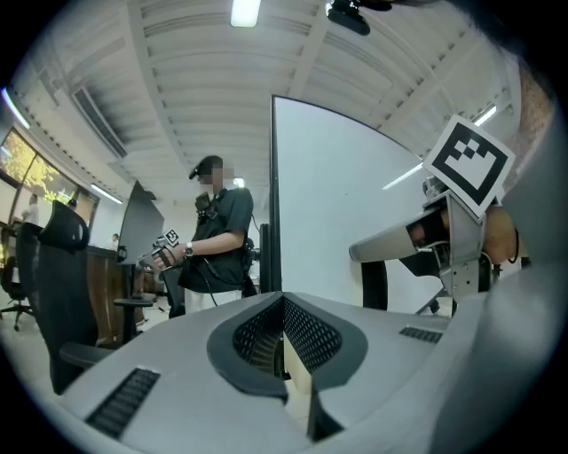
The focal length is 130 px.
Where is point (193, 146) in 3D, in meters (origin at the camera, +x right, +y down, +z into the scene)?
(-1.887, -1.651, 2.238)

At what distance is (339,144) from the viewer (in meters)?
0.440

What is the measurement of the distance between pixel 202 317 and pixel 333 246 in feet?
0.934

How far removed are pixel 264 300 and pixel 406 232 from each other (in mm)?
137

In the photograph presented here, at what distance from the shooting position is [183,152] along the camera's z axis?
7.584ft

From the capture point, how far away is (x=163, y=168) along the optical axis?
243.0cm

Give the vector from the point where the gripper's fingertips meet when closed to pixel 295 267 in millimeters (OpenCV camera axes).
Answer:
(15, 30, 150)

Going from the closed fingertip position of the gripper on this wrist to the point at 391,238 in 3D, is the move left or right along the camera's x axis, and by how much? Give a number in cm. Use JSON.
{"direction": "right", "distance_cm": 9.5}

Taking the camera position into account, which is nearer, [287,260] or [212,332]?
[212,332]

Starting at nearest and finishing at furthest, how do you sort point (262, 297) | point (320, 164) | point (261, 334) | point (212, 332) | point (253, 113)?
point (212, 332) → point (261, 334) → point (262, 297) → point (320, 164) → point (253, 113)

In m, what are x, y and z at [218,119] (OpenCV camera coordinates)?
(-1.096, -1.805, 1.779)

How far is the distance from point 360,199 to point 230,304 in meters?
0.420

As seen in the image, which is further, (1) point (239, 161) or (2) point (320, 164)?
(1) point (239, 161)

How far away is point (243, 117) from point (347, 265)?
259.0 cm

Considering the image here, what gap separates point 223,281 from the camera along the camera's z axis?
2.036ft

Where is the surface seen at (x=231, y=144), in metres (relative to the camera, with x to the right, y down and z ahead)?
(-1.063, -1.643, 2.375)

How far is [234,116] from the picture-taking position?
179.1cm

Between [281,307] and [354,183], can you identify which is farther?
[354,183]

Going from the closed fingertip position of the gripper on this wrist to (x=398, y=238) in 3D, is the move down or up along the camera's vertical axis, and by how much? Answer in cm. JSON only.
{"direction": "up", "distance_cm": 4.2}

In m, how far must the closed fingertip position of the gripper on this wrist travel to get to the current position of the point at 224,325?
0.066

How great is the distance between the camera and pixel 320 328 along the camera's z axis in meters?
0.063

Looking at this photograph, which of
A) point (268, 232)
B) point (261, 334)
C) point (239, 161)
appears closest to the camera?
point (261, 334)

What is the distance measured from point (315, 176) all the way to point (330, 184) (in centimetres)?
4.8

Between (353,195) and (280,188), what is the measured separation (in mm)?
223

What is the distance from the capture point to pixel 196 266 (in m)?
0.605

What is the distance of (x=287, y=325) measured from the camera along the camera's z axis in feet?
0.308

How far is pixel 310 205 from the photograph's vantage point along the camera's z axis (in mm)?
314
